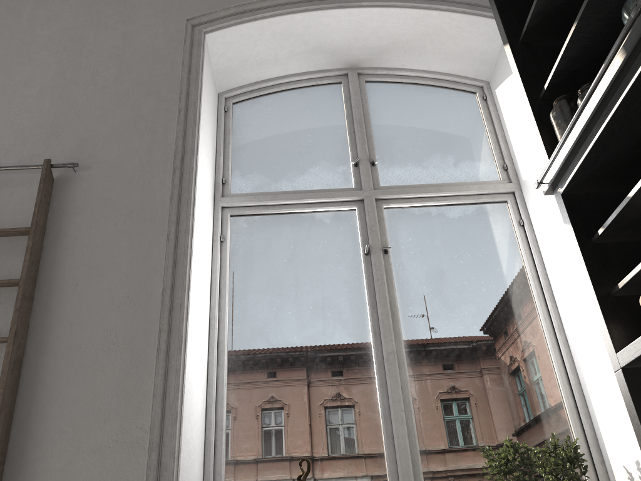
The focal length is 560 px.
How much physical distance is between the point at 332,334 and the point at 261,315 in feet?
1.25

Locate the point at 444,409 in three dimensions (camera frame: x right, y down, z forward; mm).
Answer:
(590, 781, 2636)

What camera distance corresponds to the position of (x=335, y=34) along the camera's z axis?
3.49 m

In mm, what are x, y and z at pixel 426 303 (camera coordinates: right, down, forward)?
(557, 305, 2916)

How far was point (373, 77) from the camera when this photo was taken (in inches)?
147

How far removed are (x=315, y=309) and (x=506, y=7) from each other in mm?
1791

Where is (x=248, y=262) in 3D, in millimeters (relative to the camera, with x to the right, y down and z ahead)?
(-395, 92, 3035)

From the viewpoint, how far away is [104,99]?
2.95m

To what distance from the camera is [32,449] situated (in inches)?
80.9

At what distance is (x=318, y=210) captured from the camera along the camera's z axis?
3.20 metres

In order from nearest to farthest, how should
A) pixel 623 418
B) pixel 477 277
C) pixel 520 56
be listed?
1. pixel 623 418
2. pixel 520 56
3. pixel 477 277

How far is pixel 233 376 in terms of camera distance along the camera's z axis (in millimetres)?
2716

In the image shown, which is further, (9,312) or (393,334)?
(393,334)

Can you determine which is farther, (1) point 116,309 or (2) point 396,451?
(2) point 396,451

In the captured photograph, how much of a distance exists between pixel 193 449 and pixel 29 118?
1.89 meters

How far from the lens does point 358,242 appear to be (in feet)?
10.2

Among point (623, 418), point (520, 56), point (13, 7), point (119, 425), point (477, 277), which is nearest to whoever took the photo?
point (119, 425)

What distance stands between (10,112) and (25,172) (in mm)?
434

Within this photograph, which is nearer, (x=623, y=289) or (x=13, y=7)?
(x=623, y=289)

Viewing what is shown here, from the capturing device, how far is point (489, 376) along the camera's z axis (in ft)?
8.92

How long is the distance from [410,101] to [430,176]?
62 cm

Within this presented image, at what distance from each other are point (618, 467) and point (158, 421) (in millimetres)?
1919

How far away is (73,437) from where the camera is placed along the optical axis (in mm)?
2078
